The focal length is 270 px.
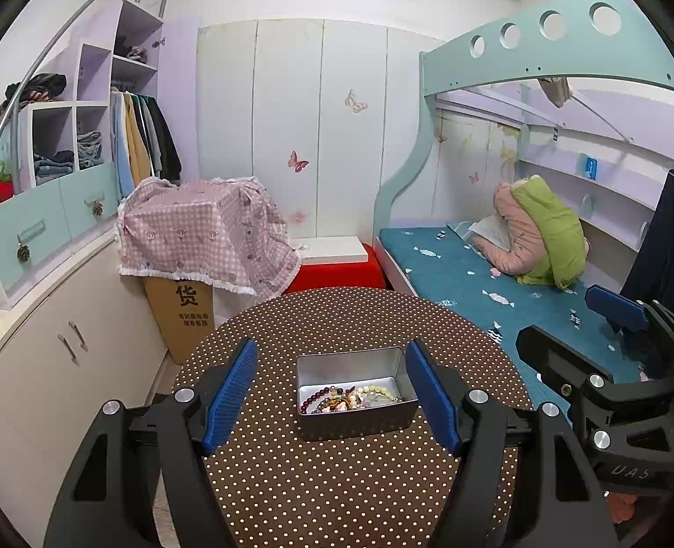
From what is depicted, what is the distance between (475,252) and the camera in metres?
1.50

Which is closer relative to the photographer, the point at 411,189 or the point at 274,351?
the point at 274,351

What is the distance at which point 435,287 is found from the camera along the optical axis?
3.813ft

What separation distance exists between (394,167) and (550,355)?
169.7 cm

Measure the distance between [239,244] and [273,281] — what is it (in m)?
0.36

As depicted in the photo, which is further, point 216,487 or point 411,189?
point 411,189

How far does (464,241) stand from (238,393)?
1.78 metres

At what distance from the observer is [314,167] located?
1550 mm

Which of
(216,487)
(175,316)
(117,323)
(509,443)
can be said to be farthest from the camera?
(175,316)

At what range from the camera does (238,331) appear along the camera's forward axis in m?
0.48

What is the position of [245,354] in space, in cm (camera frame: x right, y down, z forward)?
(-3.8, 3.4, 10.5)

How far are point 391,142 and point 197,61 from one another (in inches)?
52.47

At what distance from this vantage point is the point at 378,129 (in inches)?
58.23

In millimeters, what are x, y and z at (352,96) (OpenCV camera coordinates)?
(99, -1056, 1361)

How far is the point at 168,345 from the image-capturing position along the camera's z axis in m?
1.16

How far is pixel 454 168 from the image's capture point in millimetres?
1631

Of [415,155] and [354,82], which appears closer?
[354,82]

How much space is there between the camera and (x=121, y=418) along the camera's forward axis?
0.182 feet

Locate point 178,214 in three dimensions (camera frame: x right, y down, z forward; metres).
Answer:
(-0.593, -0.223, 0.874)

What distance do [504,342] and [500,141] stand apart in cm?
153.5

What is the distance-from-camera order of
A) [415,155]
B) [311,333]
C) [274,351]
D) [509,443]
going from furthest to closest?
[415,155]
[311,333]
[274,351]
[509,443]

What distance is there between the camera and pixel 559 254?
40.37 inches

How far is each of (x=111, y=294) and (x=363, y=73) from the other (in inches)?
67.97
